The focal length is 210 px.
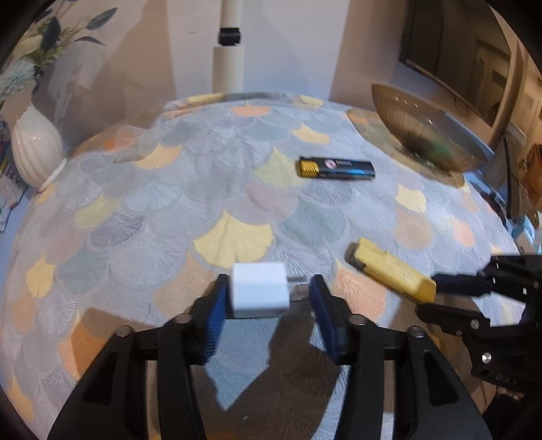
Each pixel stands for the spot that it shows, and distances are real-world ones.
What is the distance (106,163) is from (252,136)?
0.601ft

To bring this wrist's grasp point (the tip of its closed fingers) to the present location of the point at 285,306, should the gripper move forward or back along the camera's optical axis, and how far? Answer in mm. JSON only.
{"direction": "back", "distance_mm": 36}

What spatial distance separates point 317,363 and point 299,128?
25.3cm

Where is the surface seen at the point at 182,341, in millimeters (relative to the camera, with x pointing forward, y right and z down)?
(63, -32, 42)

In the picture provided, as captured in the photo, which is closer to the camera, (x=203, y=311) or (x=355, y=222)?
(x=203, y=311)

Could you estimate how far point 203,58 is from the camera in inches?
10.27

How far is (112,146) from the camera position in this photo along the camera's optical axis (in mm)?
209

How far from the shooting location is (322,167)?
186 millimetres

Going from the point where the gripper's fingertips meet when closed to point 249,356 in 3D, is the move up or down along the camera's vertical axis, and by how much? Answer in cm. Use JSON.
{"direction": "down", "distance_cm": 3.6}

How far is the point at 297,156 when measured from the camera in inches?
8.14

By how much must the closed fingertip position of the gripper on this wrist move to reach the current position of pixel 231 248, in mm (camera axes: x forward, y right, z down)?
(8, -25, -20)

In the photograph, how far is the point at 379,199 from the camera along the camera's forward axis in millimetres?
184

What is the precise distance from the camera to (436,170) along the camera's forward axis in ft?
0.813

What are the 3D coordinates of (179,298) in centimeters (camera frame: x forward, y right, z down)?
(11.2, -5.4, 4.4)

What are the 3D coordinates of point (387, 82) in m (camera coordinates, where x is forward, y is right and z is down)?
(0.384, 0.313, -0.378)

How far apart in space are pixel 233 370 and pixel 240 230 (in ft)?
0.308

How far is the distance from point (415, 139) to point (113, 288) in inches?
14.81

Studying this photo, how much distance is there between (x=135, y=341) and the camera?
0.061 metres

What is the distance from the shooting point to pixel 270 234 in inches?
5.83

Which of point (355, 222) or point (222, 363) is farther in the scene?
point (355, 222)

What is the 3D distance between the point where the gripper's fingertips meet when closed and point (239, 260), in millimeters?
22

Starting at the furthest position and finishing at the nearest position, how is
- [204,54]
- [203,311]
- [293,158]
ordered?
[204,54] > [293,158] > [203,311]

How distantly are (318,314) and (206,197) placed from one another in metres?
0.125

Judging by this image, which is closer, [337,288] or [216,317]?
[216,317]

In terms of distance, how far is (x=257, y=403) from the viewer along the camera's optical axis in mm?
79

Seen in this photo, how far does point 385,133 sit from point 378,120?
6.1 centimetres

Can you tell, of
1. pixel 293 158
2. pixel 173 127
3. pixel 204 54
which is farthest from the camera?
pixel 204 54
